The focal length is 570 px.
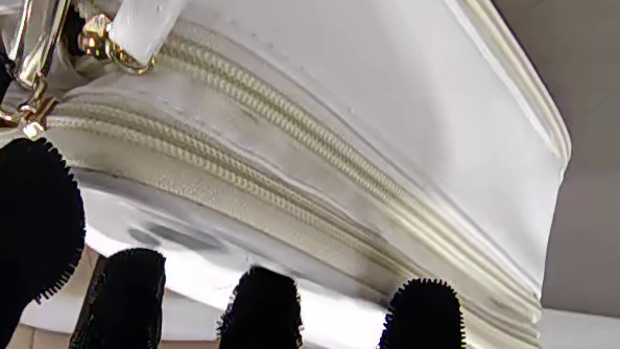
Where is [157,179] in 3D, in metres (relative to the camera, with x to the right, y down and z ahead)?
(-0.031, 0.001, 0.113)

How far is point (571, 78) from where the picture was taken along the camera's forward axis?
24.2 centimetres

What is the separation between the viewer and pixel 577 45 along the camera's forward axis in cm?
22.3

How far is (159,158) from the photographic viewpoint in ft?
0.373

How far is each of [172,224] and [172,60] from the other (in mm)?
36

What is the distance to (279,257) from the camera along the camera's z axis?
0.130 meters

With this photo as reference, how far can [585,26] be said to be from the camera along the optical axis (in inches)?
8.41

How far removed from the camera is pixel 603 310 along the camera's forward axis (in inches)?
20.12

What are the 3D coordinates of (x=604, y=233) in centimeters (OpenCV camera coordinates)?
(17.3, 3.6, 37.7)

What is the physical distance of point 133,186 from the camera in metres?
0.111

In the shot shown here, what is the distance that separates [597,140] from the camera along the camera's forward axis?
281 millimetres

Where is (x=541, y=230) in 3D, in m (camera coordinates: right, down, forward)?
(0.084, 0.021, 0.231)

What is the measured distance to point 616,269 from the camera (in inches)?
16.60
